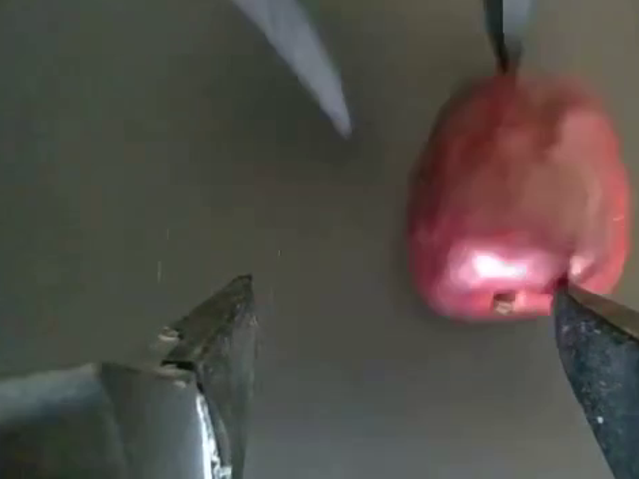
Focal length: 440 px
Input: Quick check: width of the apple?
Options: 3.4 cm | 6.1 cm | 1.9 cm
Output: 6.1 cm
